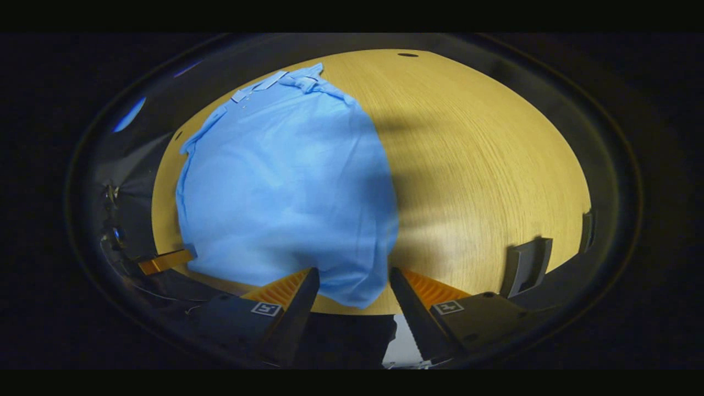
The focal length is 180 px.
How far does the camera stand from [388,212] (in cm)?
15.3

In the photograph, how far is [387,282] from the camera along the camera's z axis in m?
0.136

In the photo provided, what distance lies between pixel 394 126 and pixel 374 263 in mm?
159

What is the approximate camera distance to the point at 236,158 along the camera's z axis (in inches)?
8.98

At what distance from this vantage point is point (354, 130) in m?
0.183

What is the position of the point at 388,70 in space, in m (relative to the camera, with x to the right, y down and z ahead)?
(0.054, -0.229, 0.194)

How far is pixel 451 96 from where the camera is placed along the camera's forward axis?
165mm

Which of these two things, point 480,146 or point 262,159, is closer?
point 480,146

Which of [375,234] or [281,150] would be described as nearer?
[375,234]

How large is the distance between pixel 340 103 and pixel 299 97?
8.3cm

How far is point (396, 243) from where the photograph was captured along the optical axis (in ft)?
0.476

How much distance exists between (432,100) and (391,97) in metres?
0.053

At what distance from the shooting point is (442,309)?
62 mm

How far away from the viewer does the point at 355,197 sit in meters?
0.161

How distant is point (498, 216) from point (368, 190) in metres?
0.131

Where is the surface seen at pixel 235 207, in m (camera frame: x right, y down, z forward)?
(-0.154, 0.008, 0.194)

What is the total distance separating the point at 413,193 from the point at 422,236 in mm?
44

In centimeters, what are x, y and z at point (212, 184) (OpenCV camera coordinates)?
(-24.0, -3.4, 22.8)

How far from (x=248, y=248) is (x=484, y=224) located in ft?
0.797

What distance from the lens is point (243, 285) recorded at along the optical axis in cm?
15.4
